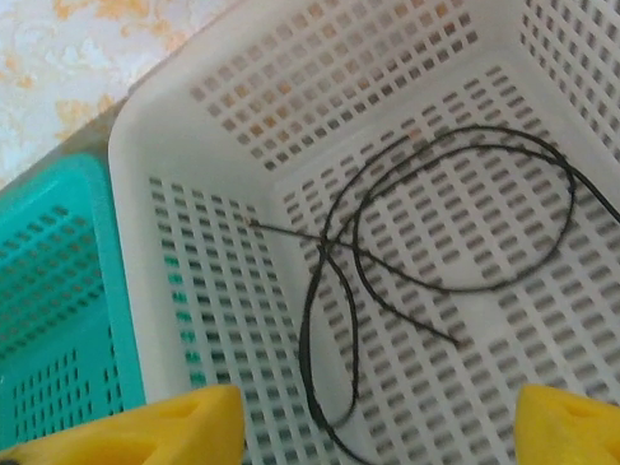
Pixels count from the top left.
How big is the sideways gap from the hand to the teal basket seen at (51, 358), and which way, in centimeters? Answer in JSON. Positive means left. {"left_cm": 25.2}
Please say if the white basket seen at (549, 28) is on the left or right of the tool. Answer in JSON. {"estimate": "right"}
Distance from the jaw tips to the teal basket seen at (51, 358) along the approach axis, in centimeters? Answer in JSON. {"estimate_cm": 22.7}
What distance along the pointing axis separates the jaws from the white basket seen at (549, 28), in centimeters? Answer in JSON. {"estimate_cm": 21.4}
